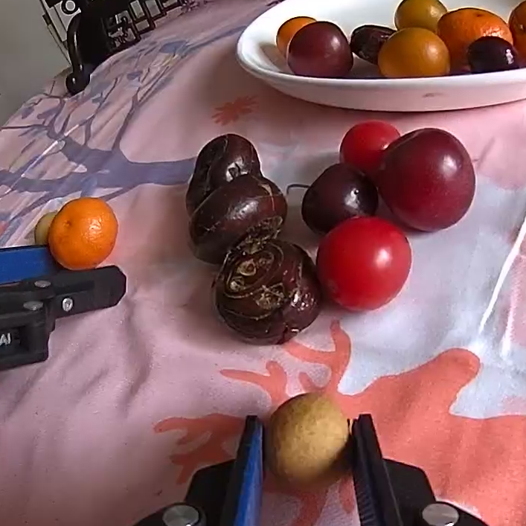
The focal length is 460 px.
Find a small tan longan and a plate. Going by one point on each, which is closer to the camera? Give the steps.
Small tan longan: at (306, 431), depth ≈ 11.1 cm
Plate: at (355, 1), depth ≈ 32.8 cm
Comparison: 11.1 < 32.8
Closer: small tan longan
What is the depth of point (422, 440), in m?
0.127
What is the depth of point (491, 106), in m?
0.210
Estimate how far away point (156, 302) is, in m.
0.190
